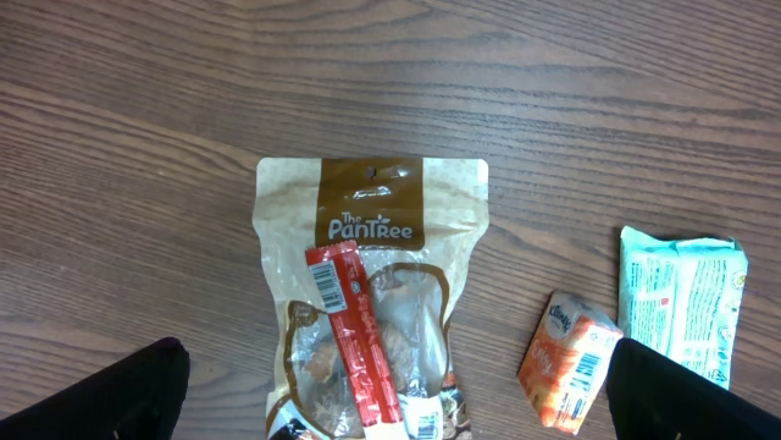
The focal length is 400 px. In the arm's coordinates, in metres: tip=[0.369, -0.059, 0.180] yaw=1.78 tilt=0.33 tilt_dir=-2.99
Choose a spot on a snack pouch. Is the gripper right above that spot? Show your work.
Snack pouch: at (405, 205)
Where the gripper would land: (385, 241)
Gap right in the picture ≈ 0.013 m
Gap up in the picture ≈ 0.022 m
Picture right, in the arm's axes = (cos(yaw), sin(yaw)) = (cos(1.78), sin(1.78)) = (-0.208, 0.978)
Picture up, in the arm's axes = (-sin(yaw), cos(yaw)) = (-0.978, -0.208)
Move = gap right × picture right + gap up × picture up = 0.013 × (-0.208, 0.978) + 0.022 × (-0.978, -0.208) = (-0.024, 0.008) m
New position = tip + move = (0.369, -0.059) + (-0.024, 0.008) = (0.345, -0.051) m
Distance to move = √((-0.024)² + 0.008²) = 0.025 m
Lined up (within 0.02 m)? 0.025 ≥ 0.02, so no
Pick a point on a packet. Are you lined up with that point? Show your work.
Packet: at (681, 282)
Where the gripper would land: (385, 241)
Gap right in the picture ≈ 0.196 m
Gap up in the picture ≈ -0.026 m
Picture right, in the arm's axes = (cos(yaw), sin(yaw)) = (cos(1.78), sin(1.78)) = (-0.208, 0.978)
Picture up, in the arm's axes = (-sin(yaw), cos(yaw)) = (-0.978, -0.208)
Move = gap right × picture right + gap up × picture up = 0.196 × (-0.208, 0.978) + (-0.026) × (-0.978, -0.208) = (-0.015, 0.197) m
New position = tip + move = (0.369, -0.059) + (-0.015, 0.197) = (0.354, 0.138) m
Distance to move = √((-0.015)² + 0.197²) = 0.198 m
Lined up (within 0.02 m)? 0.198 ≥ 0.02, so no
